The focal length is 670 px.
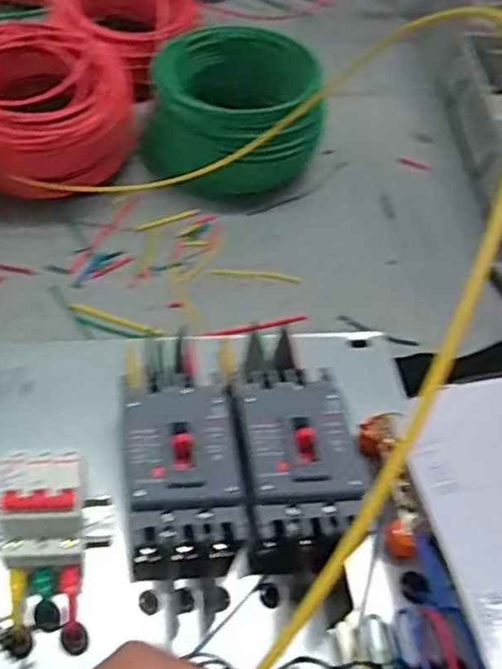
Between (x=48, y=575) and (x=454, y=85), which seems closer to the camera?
(x=48, y=575)

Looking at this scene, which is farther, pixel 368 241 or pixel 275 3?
pixel 275 3

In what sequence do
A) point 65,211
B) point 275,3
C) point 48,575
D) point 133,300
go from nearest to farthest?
point 48,575
point 133,300
point 65,211
point 275,3

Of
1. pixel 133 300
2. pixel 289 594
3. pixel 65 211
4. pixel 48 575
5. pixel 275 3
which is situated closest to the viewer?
pixel 48 575

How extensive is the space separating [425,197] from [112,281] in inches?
14.07

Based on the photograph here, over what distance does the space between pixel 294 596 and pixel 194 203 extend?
421mm

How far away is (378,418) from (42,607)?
28.6 cm

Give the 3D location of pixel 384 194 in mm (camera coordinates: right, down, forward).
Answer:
(138, -148, 767)

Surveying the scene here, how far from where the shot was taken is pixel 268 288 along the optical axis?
67.1cm

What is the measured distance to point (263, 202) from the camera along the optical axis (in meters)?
0.743

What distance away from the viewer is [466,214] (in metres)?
0.758

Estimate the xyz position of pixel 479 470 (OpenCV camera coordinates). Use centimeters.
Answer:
(15.2, 9.5, 48.0)

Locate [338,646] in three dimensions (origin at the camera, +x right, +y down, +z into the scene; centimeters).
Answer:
(5.7, 21.0, 44.6)

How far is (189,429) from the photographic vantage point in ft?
1.479

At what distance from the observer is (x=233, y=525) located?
0.431 metres

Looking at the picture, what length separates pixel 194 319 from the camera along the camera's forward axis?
24.67 inches

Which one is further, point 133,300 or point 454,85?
point 454,85

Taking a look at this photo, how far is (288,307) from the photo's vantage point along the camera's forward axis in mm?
662

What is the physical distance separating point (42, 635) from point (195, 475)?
0.487 feet

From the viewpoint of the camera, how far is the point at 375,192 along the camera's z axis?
768 millimetres

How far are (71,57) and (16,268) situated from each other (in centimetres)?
22.0

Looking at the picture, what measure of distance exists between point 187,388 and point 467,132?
0.527m

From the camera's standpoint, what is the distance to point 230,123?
0.662m
